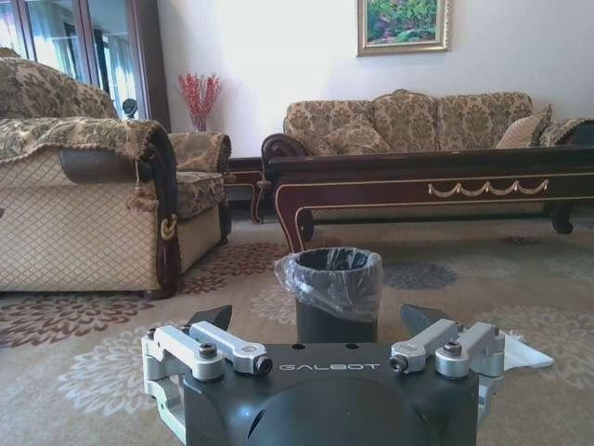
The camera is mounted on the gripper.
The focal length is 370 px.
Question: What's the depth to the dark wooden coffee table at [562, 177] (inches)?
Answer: ~55.0 in.

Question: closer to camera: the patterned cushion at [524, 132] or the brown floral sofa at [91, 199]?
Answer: The brown floral sofa.

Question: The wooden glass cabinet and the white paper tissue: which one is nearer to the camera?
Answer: The white paper tissue.

